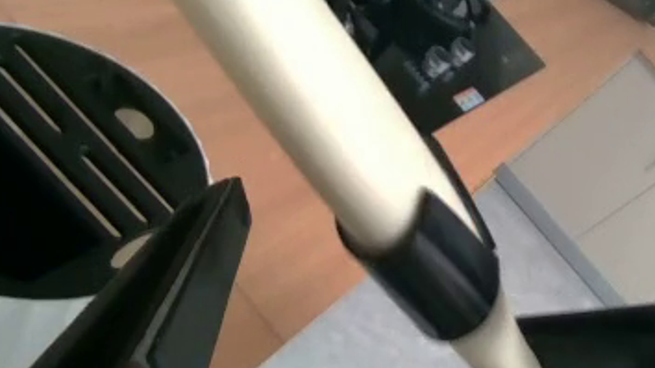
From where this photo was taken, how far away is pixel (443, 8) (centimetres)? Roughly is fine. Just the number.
93
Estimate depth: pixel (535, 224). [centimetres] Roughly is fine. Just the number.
211
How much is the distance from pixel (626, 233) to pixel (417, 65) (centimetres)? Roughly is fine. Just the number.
140
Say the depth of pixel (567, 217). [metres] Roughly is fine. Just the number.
2.00
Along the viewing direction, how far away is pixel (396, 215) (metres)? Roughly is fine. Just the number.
0.10
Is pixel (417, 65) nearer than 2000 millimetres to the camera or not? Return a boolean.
true
